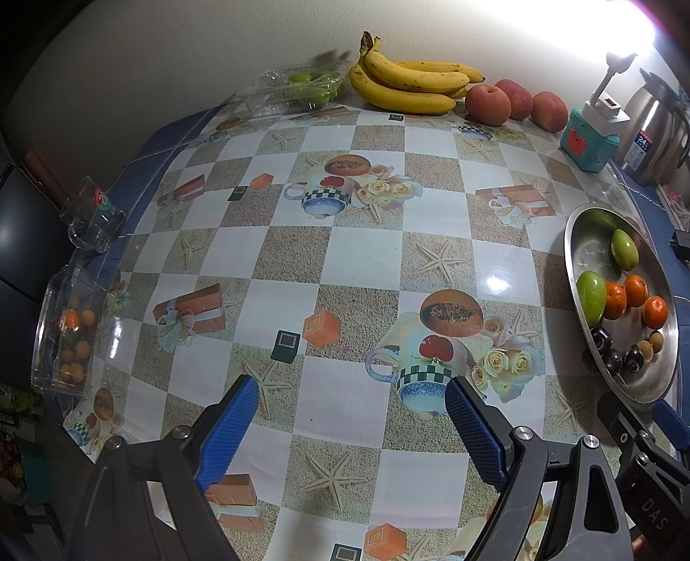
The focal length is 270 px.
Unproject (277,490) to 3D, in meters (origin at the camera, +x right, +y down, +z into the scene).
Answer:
(-0.054, 0.141, 0.160)

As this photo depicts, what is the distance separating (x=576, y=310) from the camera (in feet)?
0.510

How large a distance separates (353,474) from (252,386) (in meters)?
0.113

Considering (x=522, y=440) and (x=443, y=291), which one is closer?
(x=522, y=440)

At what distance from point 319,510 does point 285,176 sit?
0.332 m

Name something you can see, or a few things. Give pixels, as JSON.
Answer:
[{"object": "round metal tray", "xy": [578, 242]}, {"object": "glass mug", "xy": [93, 216]}]

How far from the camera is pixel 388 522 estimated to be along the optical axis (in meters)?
0.143

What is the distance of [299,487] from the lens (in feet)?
0.525

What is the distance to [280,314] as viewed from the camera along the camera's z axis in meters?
0.215

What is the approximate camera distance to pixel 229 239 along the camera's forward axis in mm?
254

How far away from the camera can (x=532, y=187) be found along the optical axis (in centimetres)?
24.1

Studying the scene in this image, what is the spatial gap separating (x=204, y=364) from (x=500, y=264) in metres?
0.280

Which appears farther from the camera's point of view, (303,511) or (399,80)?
(399,80)

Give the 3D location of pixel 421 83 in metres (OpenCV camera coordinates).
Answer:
(0.102, -0.314, 0.270)

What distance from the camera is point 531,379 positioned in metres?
0.171

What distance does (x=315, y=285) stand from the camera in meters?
0.222

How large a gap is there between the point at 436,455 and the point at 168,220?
1.309 ft

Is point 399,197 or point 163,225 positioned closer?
point 399,197
